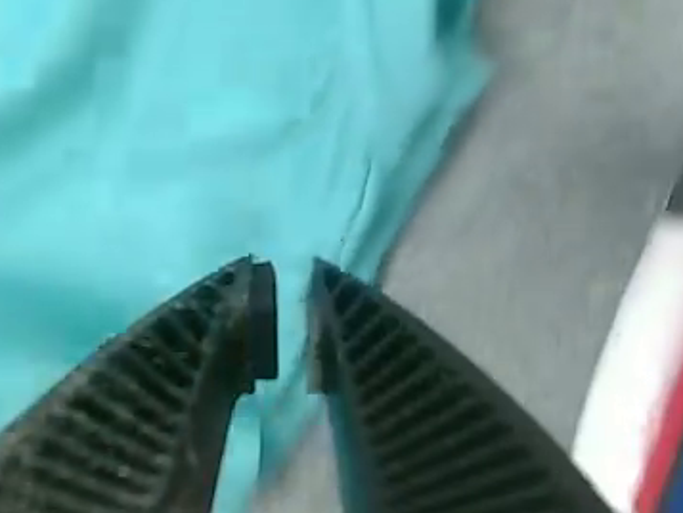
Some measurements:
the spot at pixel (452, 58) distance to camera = 207 mm
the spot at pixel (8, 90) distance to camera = 200 mm
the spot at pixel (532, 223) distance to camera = 218 mm
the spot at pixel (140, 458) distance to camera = 93 mm
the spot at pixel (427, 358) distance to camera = 111 mm
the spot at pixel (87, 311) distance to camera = 214 mm
